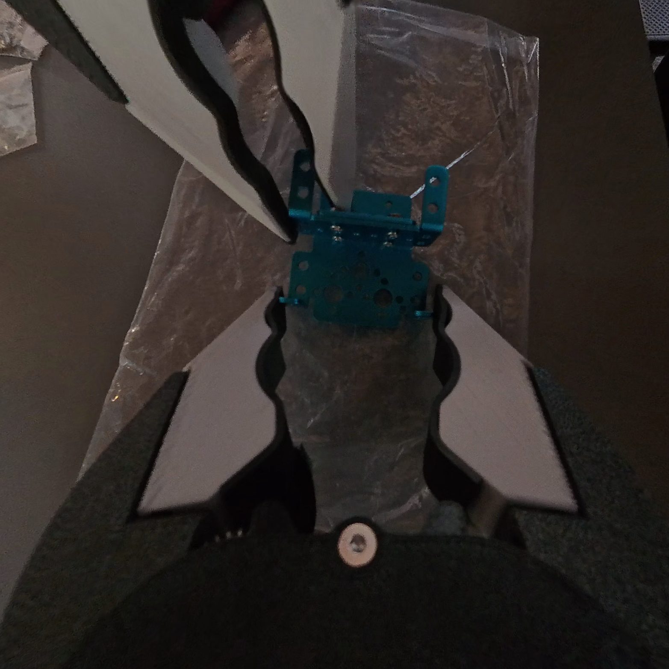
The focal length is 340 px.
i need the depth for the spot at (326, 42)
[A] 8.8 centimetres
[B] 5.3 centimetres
[A]
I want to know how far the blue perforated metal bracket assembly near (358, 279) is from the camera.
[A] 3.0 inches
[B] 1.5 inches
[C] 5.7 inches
[C]
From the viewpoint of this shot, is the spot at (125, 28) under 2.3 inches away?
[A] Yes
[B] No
[B]
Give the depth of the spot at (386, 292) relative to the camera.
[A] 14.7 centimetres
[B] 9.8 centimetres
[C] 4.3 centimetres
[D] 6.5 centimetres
[A]
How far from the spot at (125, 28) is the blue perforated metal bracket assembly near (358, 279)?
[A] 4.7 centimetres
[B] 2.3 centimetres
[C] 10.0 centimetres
[C]
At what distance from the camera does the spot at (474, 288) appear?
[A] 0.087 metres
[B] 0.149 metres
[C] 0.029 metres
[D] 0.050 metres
[B]
